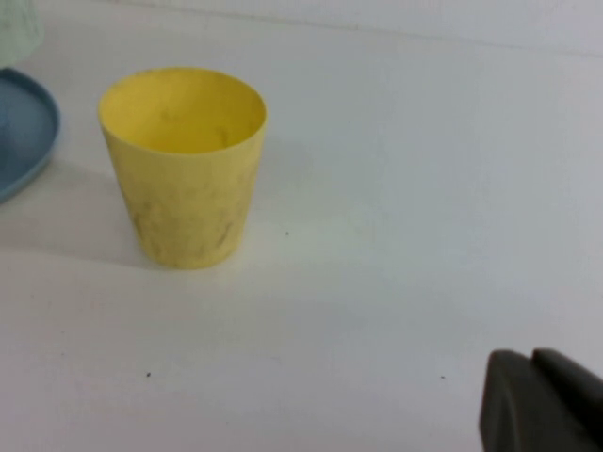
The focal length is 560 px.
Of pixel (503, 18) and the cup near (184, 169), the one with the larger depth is pixel (503, 18).
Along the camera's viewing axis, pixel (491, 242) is 35 cm out.
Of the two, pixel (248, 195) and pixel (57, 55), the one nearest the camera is pixel (248, 195).
